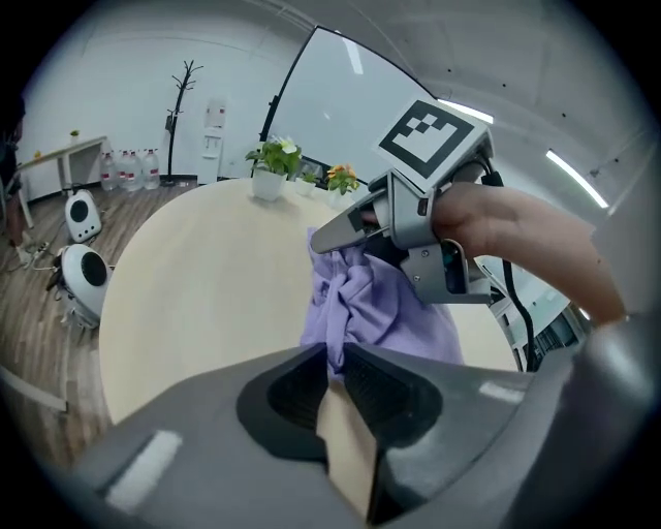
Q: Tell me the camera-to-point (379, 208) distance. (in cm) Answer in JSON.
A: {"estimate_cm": 12.2}
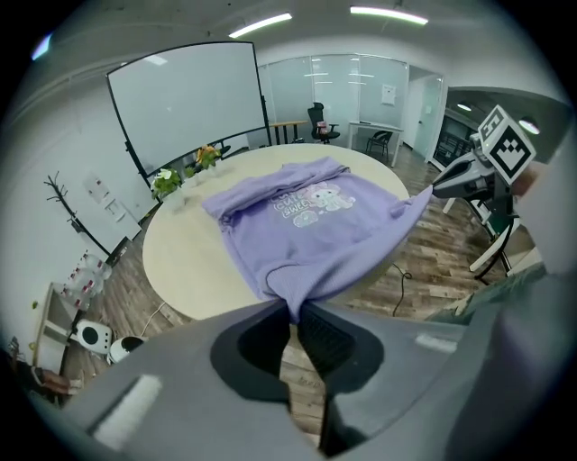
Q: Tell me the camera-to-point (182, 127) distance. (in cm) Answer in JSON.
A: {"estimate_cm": 71.1}
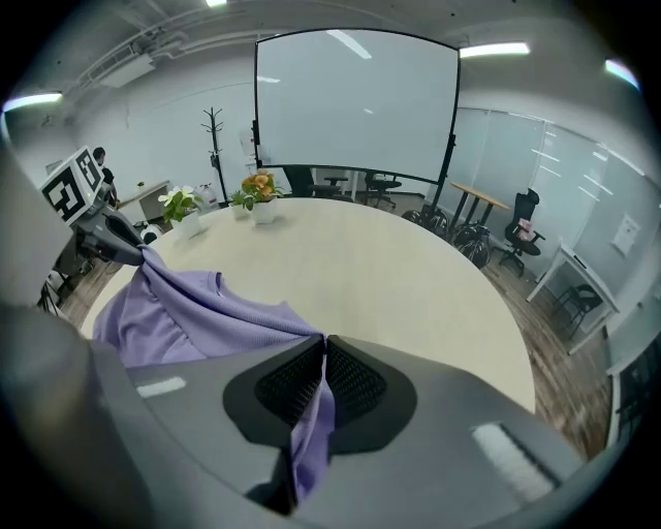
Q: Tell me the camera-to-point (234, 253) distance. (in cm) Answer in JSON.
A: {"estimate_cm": 31.9}
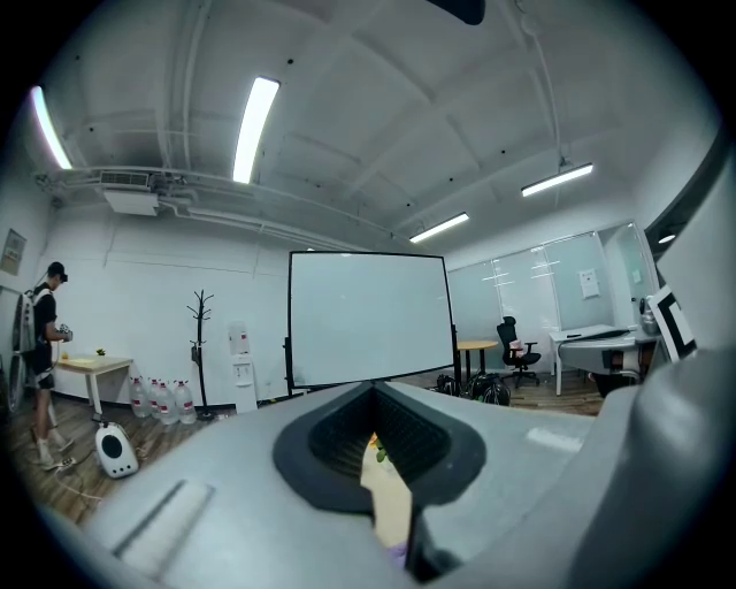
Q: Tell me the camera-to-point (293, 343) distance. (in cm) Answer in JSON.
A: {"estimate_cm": 100.0}
